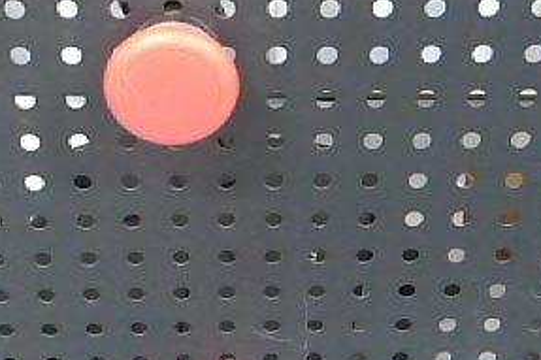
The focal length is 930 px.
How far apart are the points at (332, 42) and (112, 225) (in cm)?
9.9
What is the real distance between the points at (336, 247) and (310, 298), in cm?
2.5
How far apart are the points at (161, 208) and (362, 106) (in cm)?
7.6
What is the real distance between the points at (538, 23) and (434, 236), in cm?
8.4
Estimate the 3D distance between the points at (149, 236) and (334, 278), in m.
0.066
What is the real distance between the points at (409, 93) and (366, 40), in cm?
2.4
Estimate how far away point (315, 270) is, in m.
0.322
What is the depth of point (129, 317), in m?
0.330
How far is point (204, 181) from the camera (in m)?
0.306
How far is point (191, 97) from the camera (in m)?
0.266
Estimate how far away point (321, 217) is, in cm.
31.3
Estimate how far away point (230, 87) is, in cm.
26.4
